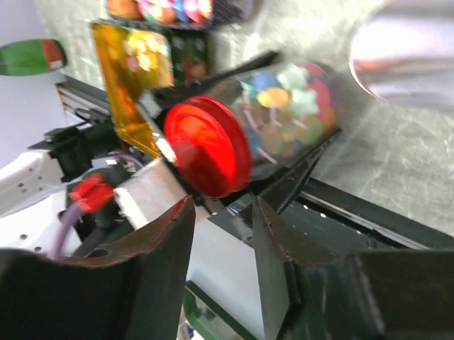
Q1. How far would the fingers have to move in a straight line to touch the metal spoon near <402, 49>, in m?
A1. 0.118

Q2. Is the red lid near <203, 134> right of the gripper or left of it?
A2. left

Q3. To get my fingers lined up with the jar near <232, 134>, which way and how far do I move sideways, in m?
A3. 0.005 to the right

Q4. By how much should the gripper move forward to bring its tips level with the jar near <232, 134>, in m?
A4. 0.031

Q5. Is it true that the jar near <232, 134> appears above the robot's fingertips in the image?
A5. yes

